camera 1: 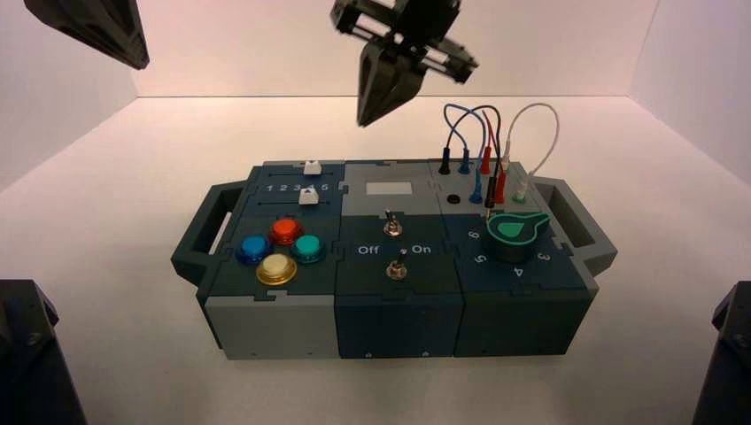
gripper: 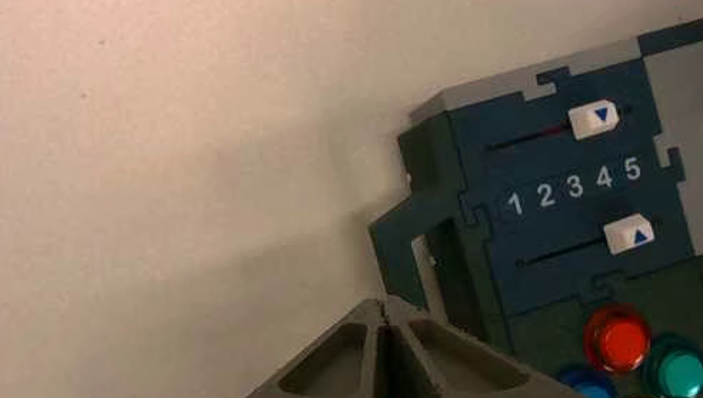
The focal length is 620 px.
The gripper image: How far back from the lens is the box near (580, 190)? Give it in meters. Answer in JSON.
{"estimate_m": 0.293}
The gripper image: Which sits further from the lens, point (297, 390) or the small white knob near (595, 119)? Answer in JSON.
{"estimate": "small white knob near (595, 119)"}
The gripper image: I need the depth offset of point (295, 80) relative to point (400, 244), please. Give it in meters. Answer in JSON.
{"estimate_m": 0.082}
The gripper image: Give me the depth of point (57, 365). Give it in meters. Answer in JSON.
{"estimate_m": 0.349}
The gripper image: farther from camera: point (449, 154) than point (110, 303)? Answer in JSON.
{"estimate": false}
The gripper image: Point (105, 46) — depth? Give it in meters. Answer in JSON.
{"estimate_m": 0.353}
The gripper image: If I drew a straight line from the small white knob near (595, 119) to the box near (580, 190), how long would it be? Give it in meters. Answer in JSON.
{"estimate_m": 0.035}
